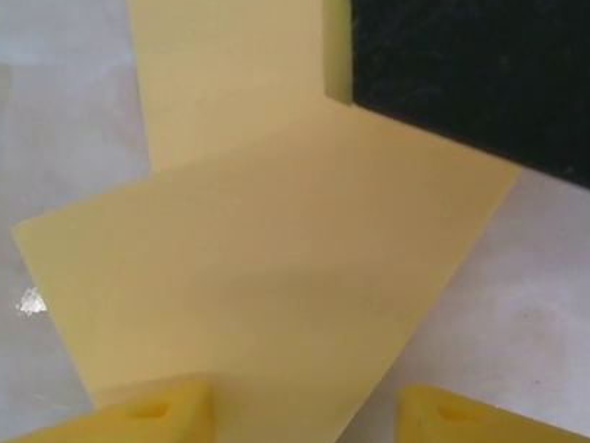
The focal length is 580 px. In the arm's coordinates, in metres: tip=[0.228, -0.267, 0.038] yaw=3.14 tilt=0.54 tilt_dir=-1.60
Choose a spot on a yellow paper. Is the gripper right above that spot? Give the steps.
Yellow paper: pixel (313, 287)
Going straight down, the gripper lands at: (304, 368)
Offset right in the picture ≈ 0.002 m
Offset up in the picture ≈ 0.018 m
Picture right, in the arm's axes = (cos(yaw), sin(yaw)) = (cos(3.14), sin(3.14)) = (-1.000, 0.002)
Picture up, in the arm's axes = (-sin(yaw), cos(yaw)) = (-0.002, -1.000)
Move = offset right · picture right + offset up · picture up = 0.002 · (-1.000, 0.002) + 0.018 · (-0.002, -1.000) = (-0.002, -0.018) m
New position = tip + move = (0.228, -0.267) + (-0.002, -0.018) = (0.226, -0.285) m
Length of the move = √((-0.002)² + (-0.018)²) = 0.018 m
Lined up (within 0.02 m)? 0.018 < 0.02, so yes
